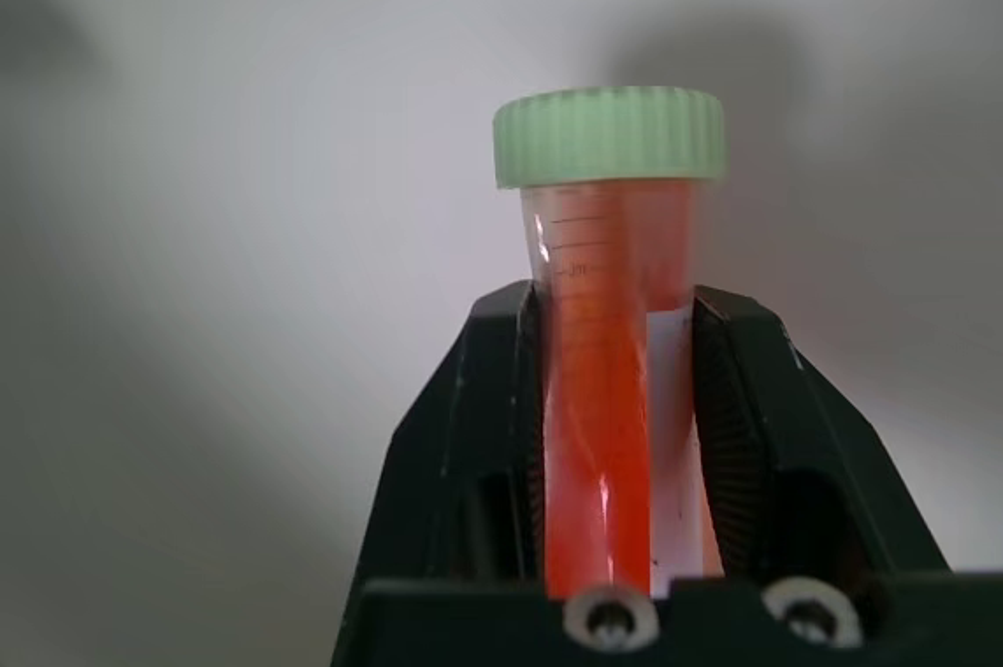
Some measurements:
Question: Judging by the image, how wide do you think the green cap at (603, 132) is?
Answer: 1.1 cm.

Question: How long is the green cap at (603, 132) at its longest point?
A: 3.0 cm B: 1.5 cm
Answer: A: 3.0 cm

